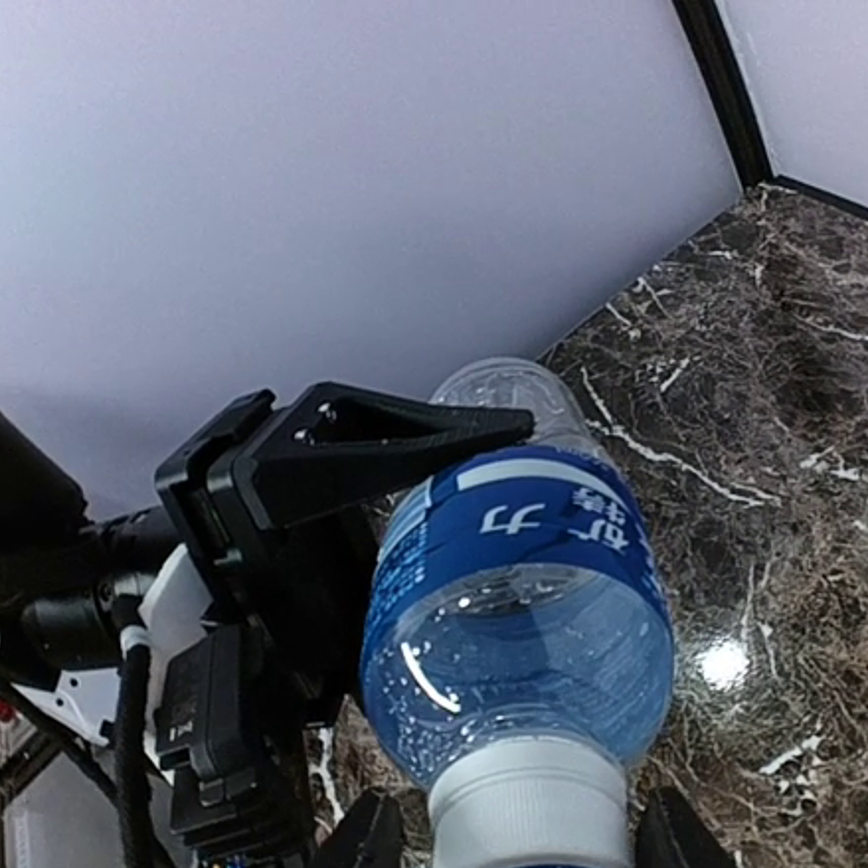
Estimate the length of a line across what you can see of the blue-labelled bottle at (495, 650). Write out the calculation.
Physical size ≈ 6.3 cm
Edges: (366, 627), (671, 683)
Size in pixels = sqrt((671 - 366)^2 + (683 - 627)^2) = 310 px
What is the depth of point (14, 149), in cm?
36.8
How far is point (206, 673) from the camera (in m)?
0.14
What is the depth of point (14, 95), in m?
0.35
